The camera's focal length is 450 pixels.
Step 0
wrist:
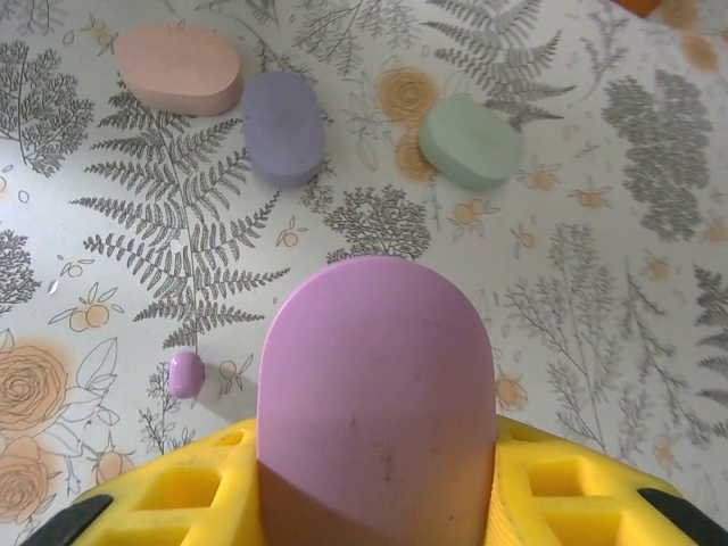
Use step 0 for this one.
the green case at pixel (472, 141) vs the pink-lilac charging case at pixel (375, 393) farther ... green case
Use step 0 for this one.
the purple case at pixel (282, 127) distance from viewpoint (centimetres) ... 22
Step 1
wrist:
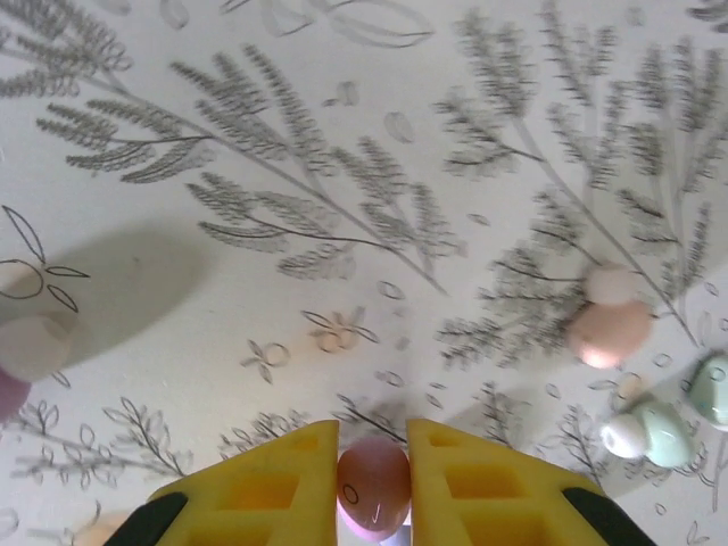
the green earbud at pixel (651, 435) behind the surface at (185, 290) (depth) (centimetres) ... 4
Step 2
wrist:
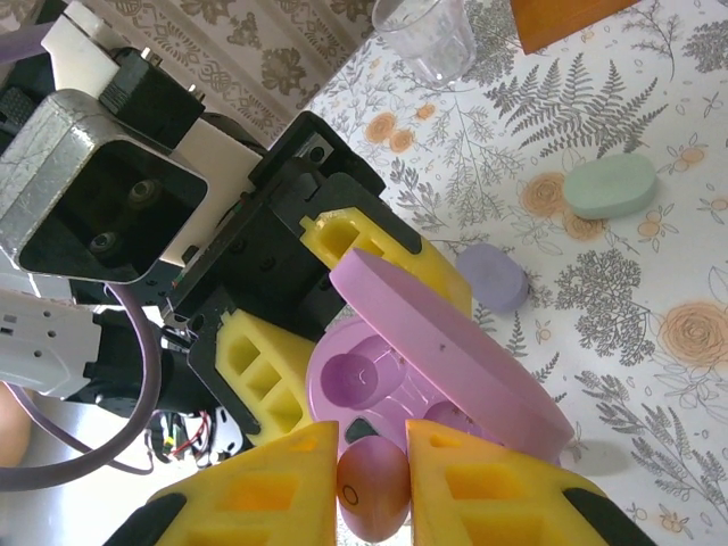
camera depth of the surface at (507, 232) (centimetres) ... 37
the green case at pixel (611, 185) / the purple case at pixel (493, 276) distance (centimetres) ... 10
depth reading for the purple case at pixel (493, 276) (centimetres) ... 33
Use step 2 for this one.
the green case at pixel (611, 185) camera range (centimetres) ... 31
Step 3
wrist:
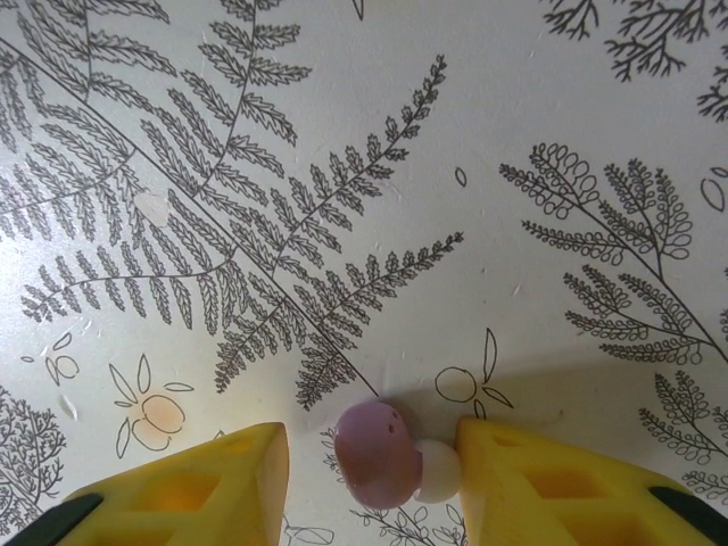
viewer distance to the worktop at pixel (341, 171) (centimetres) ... 8
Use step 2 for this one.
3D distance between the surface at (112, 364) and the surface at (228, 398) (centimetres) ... 30
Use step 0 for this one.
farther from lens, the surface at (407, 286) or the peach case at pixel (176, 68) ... peach case at pixel (176, 68)
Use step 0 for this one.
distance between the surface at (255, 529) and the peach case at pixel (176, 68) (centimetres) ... 23
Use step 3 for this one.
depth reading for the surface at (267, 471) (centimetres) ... 8
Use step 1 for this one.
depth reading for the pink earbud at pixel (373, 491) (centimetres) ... 9
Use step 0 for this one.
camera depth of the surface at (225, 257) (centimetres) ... 23
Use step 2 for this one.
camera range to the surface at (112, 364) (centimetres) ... 38
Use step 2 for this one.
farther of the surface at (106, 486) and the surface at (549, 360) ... surface at (106, 486)
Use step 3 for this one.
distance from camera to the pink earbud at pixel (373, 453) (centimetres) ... 8
